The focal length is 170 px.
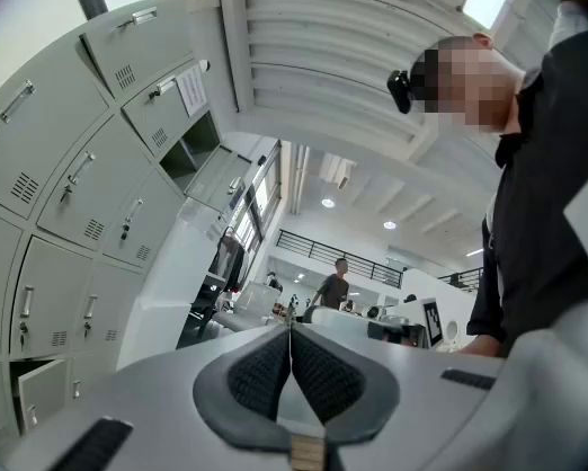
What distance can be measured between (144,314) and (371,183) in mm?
5438

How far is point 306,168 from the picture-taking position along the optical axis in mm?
5056

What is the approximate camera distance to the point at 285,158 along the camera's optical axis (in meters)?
4.54

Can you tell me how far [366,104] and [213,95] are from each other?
142.7cm

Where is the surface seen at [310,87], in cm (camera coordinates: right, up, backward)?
(16.6, 146.0, -138.0)

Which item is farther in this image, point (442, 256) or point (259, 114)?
point (442, 256)

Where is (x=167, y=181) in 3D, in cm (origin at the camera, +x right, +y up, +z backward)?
(-61.4, 26.8, -69.7)

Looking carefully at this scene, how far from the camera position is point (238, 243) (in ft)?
8.31

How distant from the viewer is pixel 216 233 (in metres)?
2.16

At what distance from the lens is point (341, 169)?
4664mm

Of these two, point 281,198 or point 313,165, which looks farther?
point 281,198

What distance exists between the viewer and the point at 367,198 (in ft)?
17.21

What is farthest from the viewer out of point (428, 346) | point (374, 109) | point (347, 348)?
point (374, 109)

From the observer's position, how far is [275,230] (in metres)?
5.83

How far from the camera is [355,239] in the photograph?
641.7 cm

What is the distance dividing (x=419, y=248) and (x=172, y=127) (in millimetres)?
7282

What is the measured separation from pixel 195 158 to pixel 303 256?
206.80 inches
